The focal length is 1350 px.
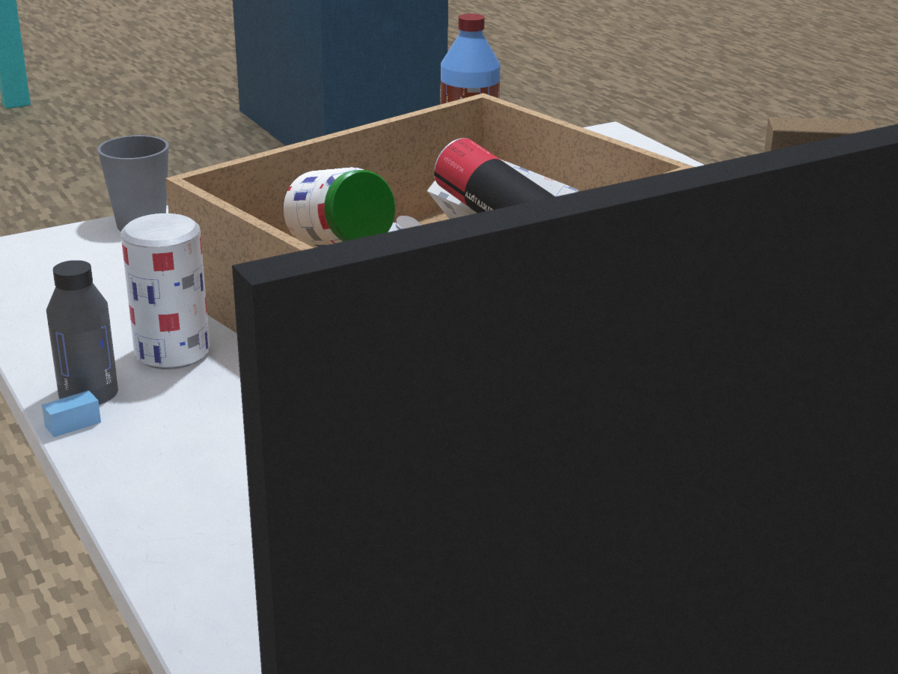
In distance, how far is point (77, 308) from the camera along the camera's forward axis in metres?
1.08

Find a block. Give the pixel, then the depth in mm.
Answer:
(71, 413), 1075 mm

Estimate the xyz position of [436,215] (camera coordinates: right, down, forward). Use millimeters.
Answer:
(-14, -133, 1477)

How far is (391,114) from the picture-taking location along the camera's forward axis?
3.49m

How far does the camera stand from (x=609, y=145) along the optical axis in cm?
134.8

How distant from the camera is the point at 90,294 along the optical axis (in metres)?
1.09

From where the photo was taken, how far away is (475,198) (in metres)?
1.24

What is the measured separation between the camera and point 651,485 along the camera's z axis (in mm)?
654

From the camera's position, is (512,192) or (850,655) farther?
(512,192)

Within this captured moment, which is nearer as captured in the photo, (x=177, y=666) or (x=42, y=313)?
(x=177, y=666)

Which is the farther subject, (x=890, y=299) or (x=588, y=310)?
(x=890, y=299)

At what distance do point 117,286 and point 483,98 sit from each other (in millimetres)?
444

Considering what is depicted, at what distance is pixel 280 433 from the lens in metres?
0.53

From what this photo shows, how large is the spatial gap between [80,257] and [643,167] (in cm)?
57.6

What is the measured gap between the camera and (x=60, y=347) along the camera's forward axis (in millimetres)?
1092

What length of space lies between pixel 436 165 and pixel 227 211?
0.691ft

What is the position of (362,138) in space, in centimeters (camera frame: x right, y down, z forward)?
(-8.8, -20.2, 137.5)

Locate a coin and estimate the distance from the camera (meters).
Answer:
(406, 222), 1.360 meters

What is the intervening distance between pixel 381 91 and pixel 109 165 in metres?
2.11
